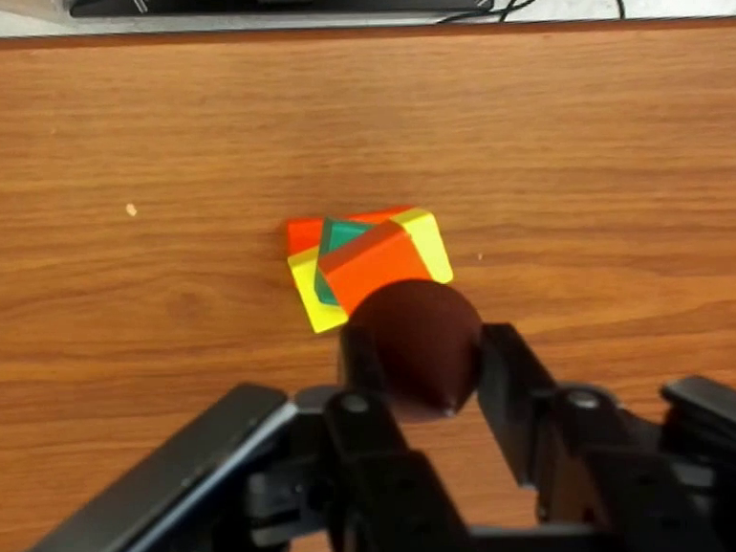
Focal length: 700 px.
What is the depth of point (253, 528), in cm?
11.7
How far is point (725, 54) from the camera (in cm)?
32.3
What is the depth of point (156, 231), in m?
0.32
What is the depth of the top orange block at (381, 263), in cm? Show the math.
True size: about 3.0 cm
Edge pixels: (331, 290), (414, 246)
Apparent size = sqrt((414 - 331)^2 + (290 - 246)^2) = 94 px
Distance = focal length * true size / apparent size = 700 * 3.0 / 94 = 22.3 cm
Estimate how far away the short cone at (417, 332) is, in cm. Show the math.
True size: about 3.5 cm
Edge pixels: (388, 285), (463, 406)
Apparent size = sqrt((463 - 388)^2 + (406 - 285)^2) = 142 px
Distance = focal length * true size / apparent size = 700 * 3.5 / 142 = 17.3 cm
